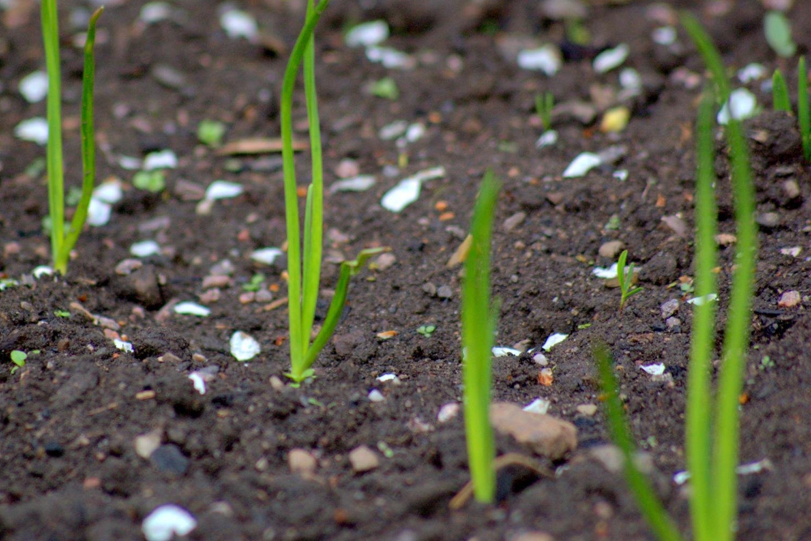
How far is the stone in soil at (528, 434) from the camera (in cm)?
158.8
